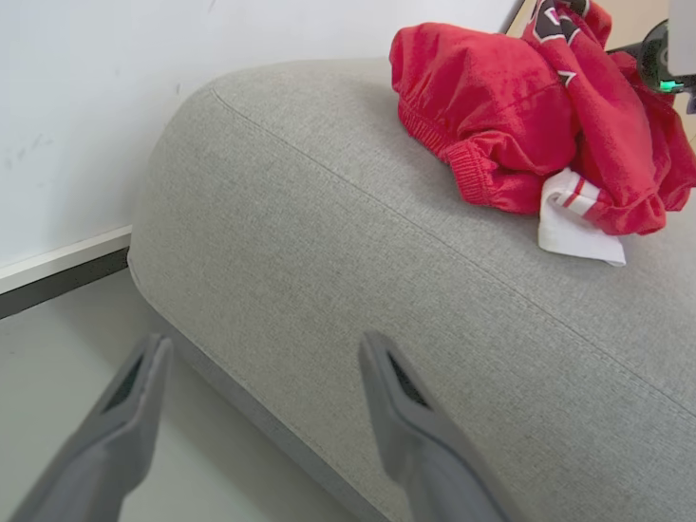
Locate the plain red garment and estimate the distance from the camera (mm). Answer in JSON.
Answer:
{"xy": [471, 110], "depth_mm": 362}

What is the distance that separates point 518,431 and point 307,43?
24.04 inches

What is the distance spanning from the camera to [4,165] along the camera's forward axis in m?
0.393

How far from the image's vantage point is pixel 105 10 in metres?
0.409

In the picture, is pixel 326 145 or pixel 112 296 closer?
pixel 326 145

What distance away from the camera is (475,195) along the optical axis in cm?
34.5

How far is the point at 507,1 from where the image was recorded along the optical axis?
4.736 ft

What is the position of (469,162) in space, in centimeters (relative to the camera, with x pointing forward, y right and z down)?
(33.9, 7.8, -6.5)

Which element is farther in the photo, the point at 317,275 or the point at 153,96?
the point at 153,96

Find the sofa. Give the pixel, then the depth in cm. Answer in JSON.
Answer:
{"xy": [404, 309], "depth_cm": 33.5}

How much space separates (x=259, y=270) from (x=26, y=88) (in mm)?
267

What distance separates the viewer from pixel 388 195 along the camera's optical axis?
0.355m

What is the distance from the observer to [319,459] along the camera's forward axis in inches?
16.45

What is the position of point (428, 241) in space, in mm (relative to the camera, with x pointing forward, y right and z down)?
(341, 54, -13)

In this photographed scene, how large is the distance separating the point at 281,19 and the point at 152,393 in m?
0.654

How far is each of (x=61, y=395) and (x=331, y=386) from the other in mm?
301

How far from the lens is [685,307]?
356mm

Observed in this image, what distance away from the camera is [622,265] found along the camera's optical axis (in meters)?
0.357

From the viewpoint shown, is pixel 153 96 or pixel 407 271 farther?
pixel 153 96
